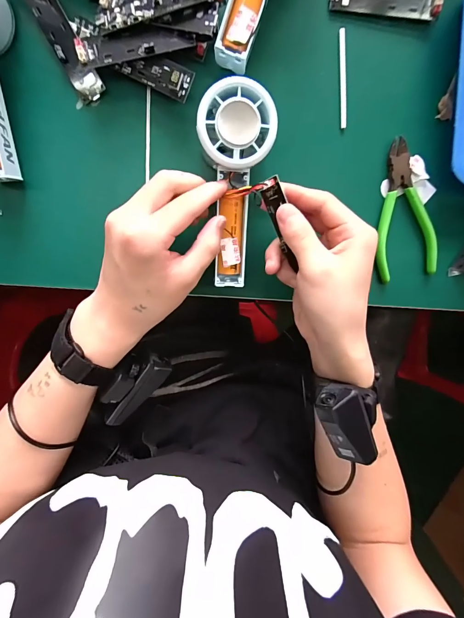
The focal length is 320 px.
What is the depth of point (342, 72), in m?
0.27
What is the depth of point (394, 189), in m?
0.29
